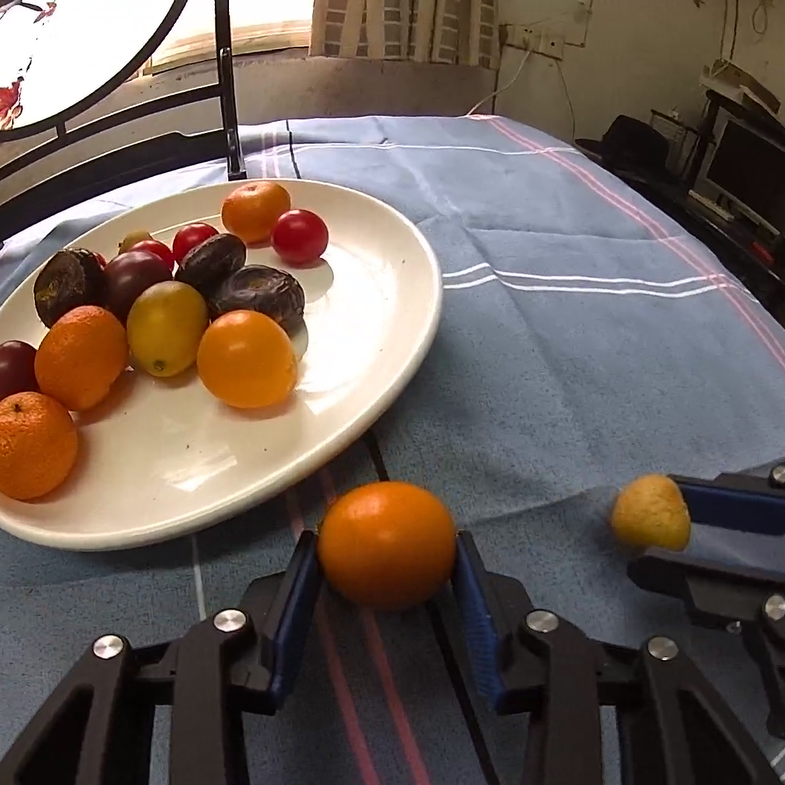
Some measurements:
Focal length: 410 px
would the orange be more than 2 inches across
Reply YES or NO.
NO
How far from the camera would you say the orange is? In inches, please.
3.9 inches
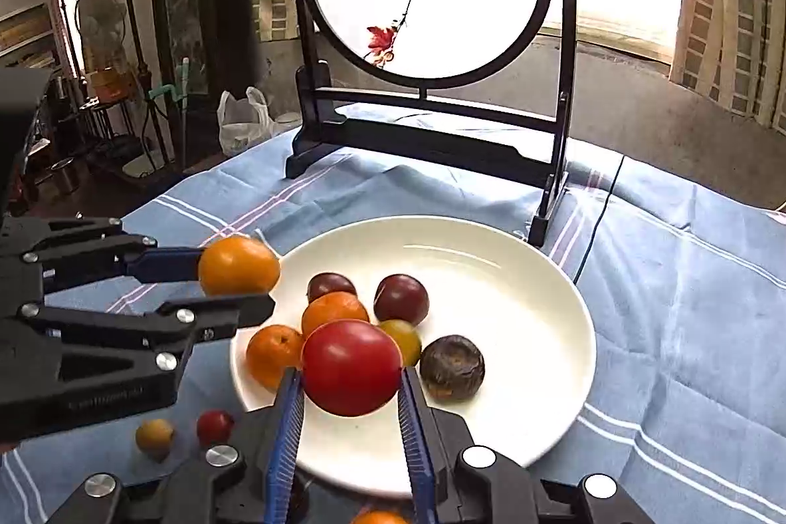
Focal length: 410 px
would the red tomato be more than 0.7 inches across
Reply YES or NO.
YES
How far from the camera would you say the red tomato is? In inches, please.
4.4 inches
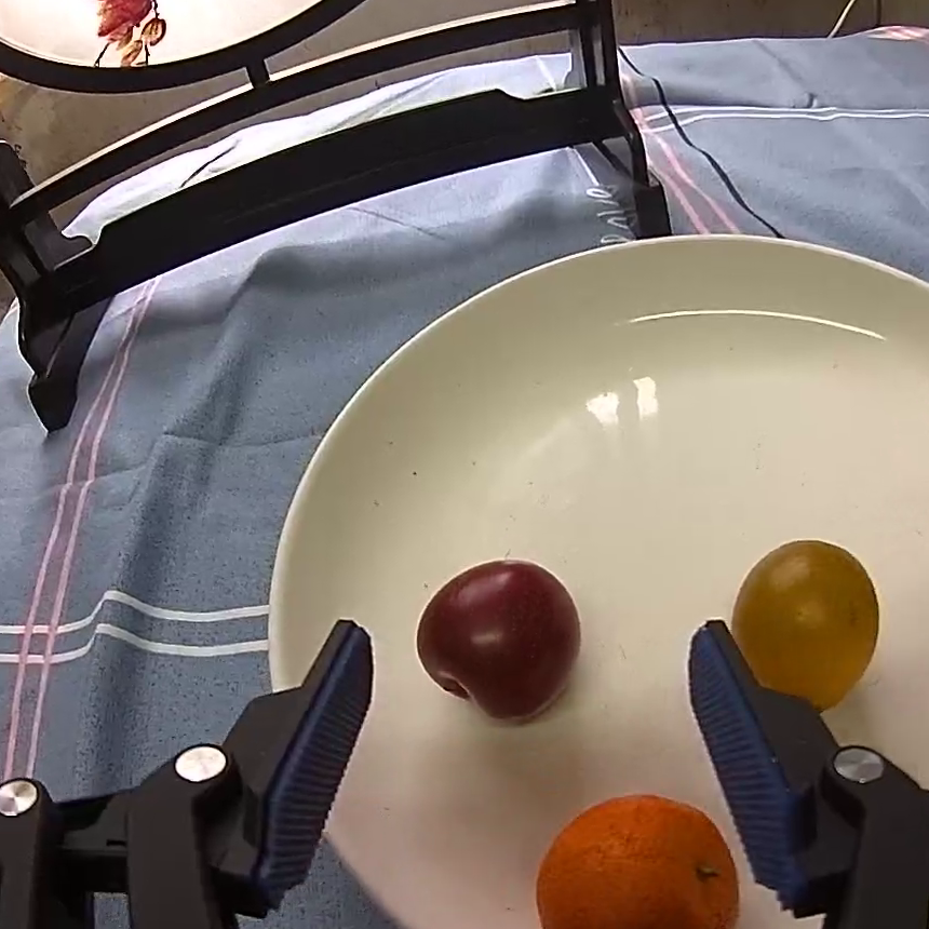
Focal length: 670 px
would the dark red plum be more than 2 inches across
Reply YES or NO.
NO
How far from the camera would you say the dark red plum is? In inches, please.
5.8 inches
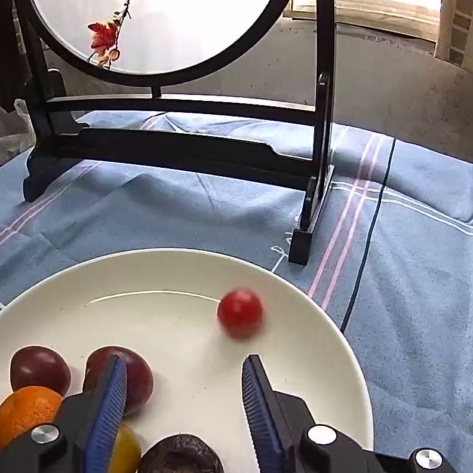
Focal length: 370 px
would the cherry tomato be more than 0.5 inches across
Reply YES or NO.
YES
How far from the camera would you say the cherry tomato is? In inches, please.
8.9 inches
